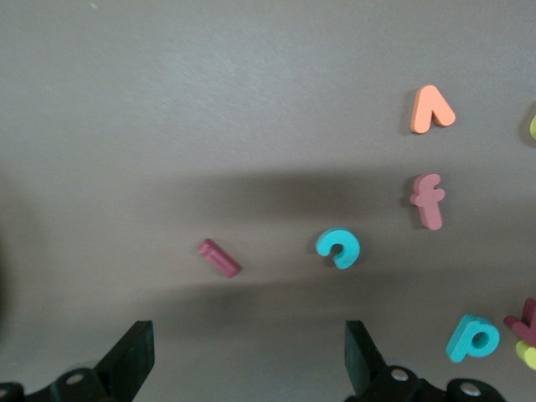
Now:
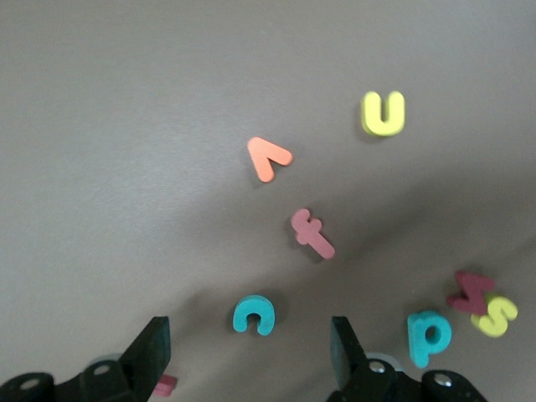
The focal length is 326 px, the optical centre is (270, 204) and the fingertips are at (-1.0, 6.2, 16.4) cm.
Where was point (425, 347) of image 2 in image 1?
[468, 346]
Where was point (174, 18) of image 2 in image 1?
out of view
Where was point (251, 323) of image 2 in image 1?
[332, 252]
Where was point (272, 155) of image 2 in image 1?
[437, 110]
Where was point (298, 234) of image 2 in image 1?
[418, 196]
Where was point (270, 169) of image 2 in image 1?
[428, 123]
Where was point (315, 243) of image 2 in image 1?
[428, 210]
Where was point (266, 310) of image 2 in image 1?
[353, 247]
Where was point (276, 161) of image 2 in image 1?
[438, 118]
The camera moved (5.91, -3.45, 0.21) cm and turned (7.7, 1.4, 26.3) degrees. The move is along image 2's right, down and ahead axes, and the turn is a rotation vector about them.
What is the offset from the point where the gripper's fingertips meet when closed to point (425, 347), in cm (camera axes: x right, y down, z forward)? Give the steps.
Same point in image 1: (468, 346)
Lens distortion: small
Without the rotation = (468, 346) rotated by (-7.7, -1.4, -26.3) degrees = (520, 289)
Disparity in x = 520 - 425 = 95 px
Pixels from centre = 520 - 270 = 250 px
Depth = (focal length * move right - pixels from centre * move ahead) / disparity = (326 * 5.91 - 250 * 0.21) / 95 = (1926.66 - 52.5) / 95 = 1874.16 / 95 = 19.7 cm
Right of the camera ~ 9.6 cm
Down from the camera ~ 8.8 cm
Offset = (right, down, depth) - fingertips = (9.6, 8.8, 19.7) - (-1.0, 6.2, 16.4) = (10.6, 2.6, 3.3) cm
Between the fingers? no
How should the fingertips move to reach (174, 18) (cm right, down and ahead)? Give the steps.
Same point in image 1: out of view, so can't triangulate
Depth ~ 18.2 cm
Right of the camera = (x - centre x) * depth / focal length = (174 - 270) * 18.2 / 326 = -5.4 cm
Down from the camera = (y - centre y) * depth / focal length = (18 - 204) * 18.2 / 326 = -10.4 cm
Offset = (right, down, depth) - fingertips = (-5.4, -10.4, 18.2) - (-1.0, 6.2, 16.4) = (-4.4, -16.6, 1.8) cm
Between the fingers? no
